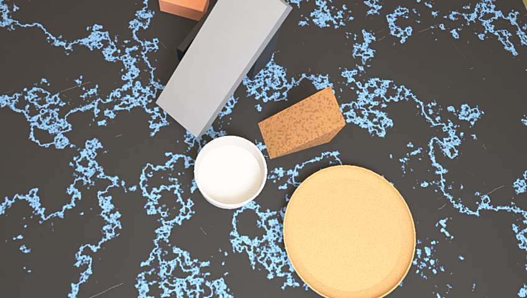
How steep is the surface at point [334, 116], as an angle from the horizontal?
40°
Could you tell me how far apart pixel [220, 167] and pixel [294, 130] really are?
11.1 cm
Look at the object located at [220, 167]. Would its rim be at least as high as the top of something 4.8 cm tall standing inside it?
nope
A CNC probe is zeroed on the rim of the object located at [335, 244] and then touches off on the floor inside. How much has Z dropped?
1.2 cm
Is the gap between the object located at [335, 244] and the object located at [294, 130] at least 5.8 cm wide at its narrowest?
nope
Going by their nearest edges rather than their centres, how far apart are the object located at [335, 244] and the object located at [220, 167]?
4.1 cm
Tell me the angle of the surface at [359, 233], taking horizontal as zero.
0°
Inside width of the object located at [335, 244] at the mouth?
17.7 cm
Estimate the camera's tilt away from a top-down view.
18°
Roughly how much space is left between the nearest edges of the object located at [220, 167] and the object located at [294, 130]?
1.8 cm
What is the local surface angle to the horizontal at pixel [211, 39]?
41°
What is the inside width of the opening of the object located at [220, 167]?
8.8 cm
